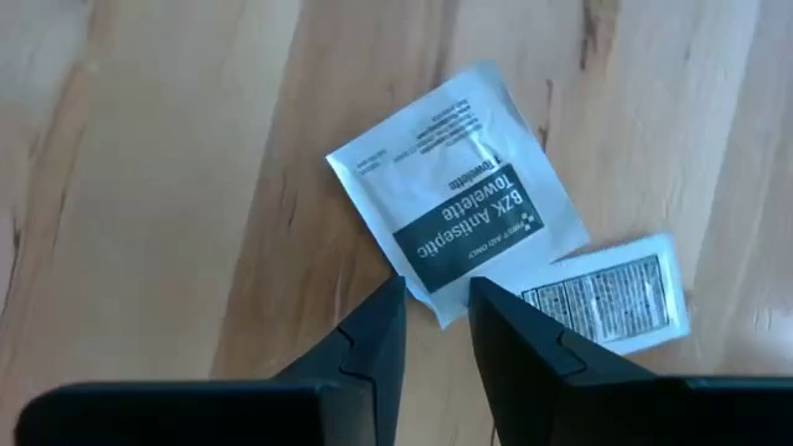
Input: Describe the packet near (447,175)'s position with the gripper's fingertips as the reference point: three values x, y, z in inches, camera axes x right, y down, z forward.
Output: (0.0, -1.2, -0.3)
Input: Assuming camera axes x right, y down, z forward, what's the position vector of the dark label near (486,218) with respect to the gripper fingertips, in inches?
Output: (0.4, -0.8, -0.3)
